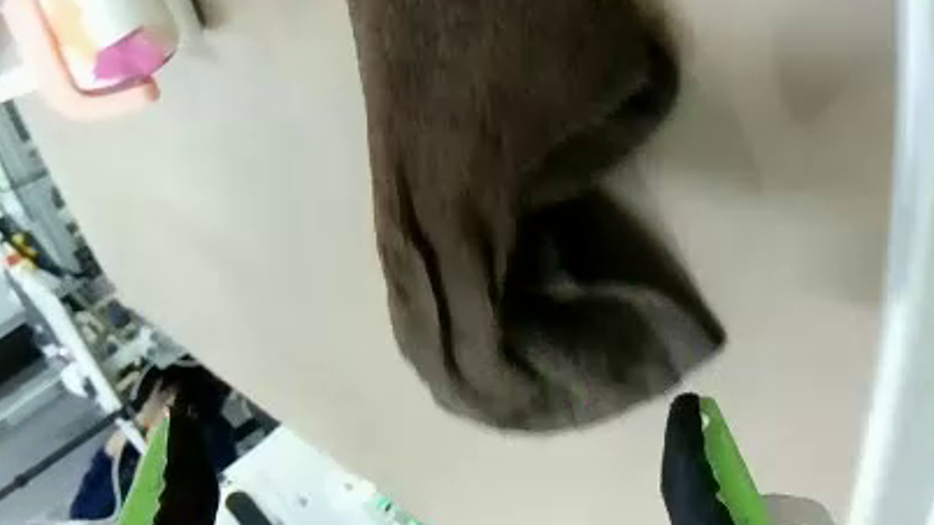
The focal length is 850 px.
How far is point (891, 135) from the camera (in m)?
0.143
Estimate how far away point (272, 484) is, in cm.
73.3
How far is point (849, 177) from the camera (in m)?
0.155
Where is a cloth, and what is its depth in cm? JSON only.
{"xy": [514, 75], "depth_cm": 17.4}
